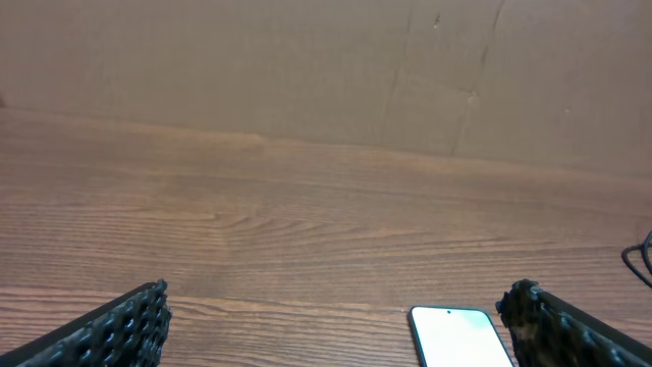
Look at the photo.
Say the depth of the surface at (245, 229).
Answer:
376 mm.
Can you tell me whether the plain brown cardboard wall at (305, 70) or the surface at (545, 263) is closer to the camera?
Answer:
The surface at (545, 263).
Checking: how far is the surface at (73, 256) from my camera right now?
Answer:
310 mm.
